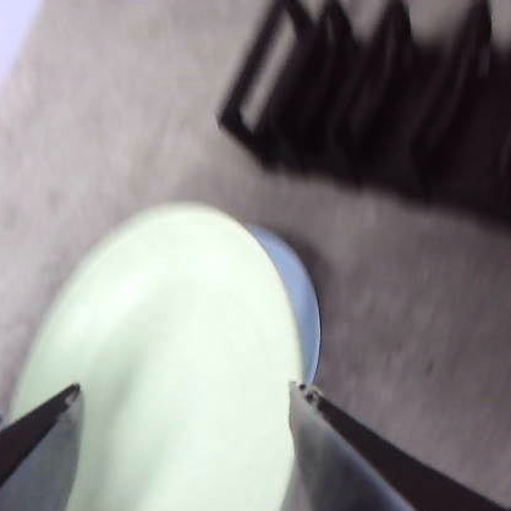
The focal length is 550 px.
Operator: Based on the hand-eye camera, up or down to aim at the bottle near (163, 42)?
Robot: This image doesn't seem to have a bottle in it.
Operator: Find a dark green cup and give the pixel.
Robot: The camera can't see the dark green cup from here.
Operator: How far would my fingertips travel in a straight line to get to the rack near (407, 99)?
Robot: 14.8 inches
